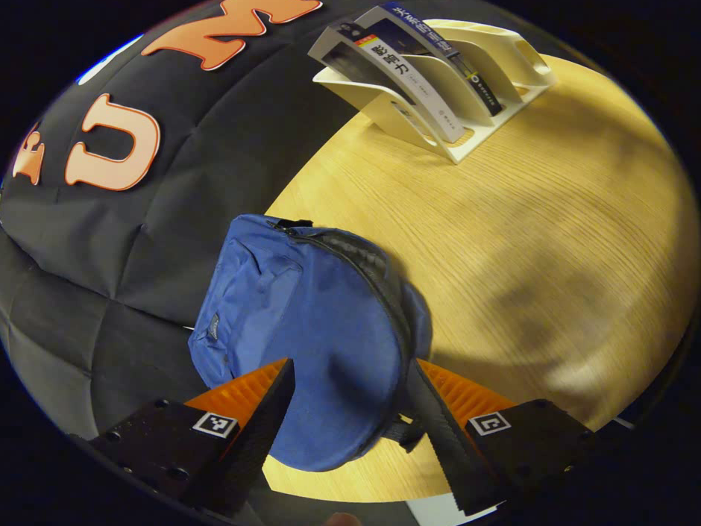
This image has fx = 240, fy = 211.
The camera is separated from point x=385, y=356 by 0.15 meters.
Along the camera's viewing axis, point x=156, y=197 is 0.46 meters out.
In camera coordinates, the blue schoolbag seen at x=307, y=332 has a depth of 0.21 meters.
